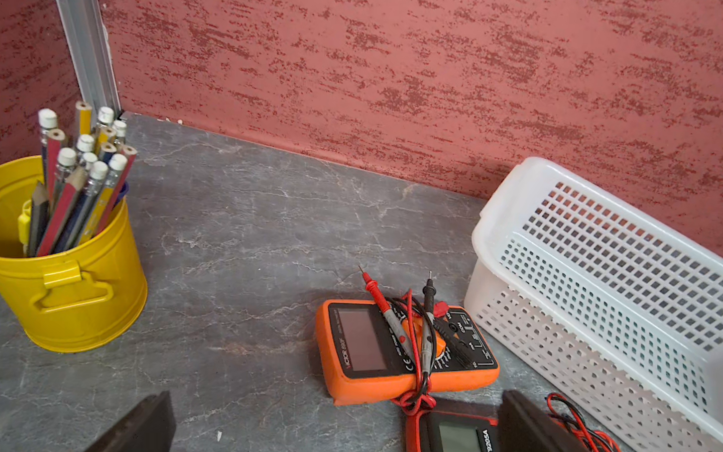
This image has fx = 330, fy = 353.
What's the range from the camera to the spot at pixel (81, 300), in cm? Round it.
22 cm
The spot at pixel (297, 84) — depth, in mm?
473 mm
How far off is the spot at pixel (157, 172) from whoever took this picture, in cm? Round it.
40 cm
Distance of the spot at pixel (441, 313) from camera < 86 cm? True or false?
True
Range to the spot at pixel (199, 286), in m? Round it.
0.32 m
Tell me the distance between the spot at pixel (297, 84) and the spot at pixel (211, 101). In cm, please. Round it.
14 cm
